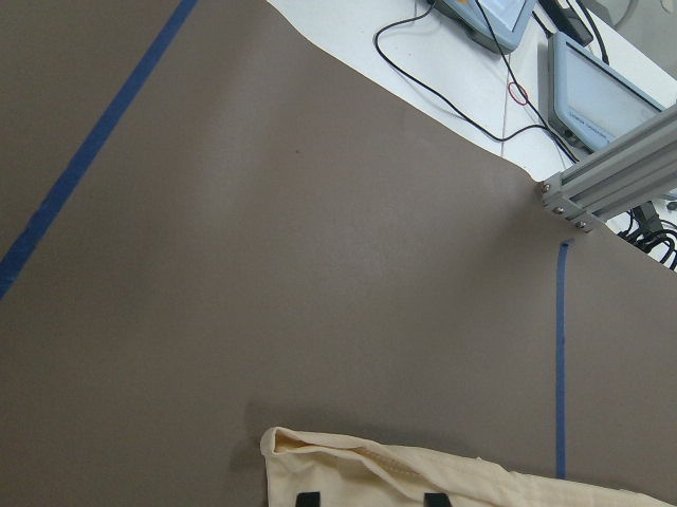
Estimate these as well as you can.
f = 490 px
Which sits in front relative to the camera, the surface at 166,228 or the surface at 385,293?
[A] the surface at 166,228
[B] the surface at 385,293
A
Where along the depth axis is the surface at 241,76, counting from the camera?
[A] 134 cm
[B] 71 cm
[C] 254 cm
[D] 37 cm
D
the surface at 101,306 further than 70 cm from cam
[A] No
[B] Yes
A
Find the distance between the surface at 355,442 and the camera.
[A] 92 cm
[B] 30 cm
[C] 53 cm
B
